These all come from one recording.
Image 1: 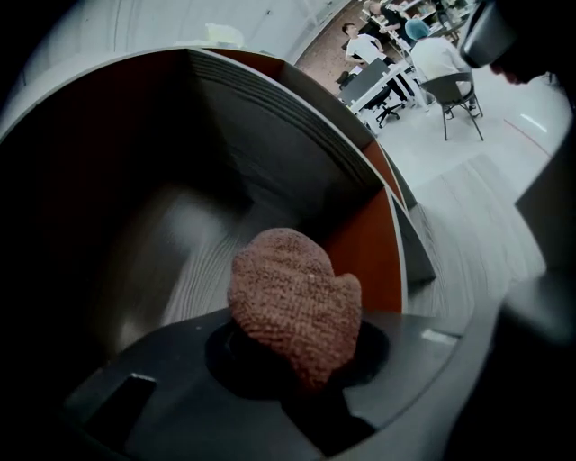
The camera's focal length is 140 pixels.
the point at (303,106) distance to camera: 7.5 centimetres.
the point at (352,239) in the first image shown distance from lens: 11.8 centimetres.
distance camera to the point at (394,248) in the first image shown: 8.1 centimetres.
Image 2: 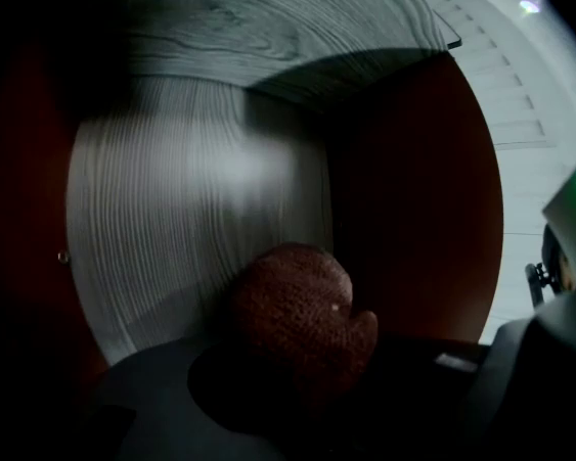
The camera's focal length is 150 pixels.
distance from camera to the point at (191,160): 8.1 centimetres.
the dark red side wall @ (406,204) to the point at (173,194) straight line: 14.5 centimetres.
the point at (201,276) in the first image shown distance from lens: 12.0 centimetres.
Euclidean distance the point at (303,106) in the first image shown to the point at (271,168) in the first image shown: 6.5 centimetres.
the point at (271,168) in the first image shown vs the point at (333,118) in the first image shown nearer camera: The point at (271,168) in the first image shown.
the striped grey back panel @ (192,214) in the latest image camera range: 8.3 centimetres.
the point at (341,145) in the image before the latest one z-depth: 9.2 centimetres.
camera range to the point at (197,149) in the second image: 8.3 centimetres.
